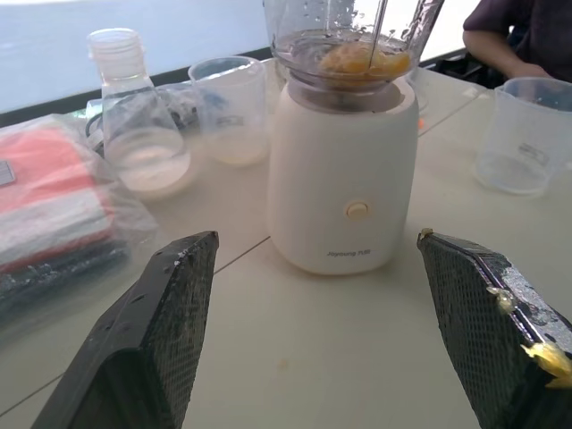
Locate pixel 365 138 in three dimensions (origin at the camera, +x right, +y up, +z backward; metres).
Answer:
(0.054, 0.053, -0.241)

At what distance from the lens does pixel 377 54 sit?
215 millimetres

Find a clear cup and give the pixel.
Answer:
[531, 134]

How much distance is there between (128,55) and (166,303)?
0.36 m

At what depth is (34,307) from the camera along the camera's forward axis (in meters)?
0.30

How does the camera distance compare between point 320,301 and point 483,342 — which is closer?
point 483,342

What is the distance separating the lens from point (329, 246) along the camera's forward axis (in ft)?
0.96

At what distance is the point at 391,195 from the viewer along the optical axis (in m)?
0.27

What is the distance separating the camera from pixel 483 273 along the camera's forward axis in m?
0.07

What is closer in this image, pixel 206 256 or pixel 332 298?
pixel 206 256

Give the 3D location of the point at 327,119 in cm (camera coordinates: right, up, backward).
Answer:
(2.9, 6.6, -24.3)

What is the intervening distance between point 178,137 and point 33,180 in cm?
15.8

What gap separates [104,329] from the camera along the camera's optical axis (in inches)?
2.42

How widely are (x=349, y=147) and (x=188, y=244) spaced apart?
181 mm

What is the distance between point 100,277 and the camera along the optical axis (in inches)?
12.89

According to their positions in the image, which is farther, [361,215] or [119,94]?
[119,94]

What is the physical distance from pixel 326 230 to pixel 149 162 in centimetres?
24.5

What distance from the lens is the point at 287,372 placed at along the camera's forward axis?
0.26 metres
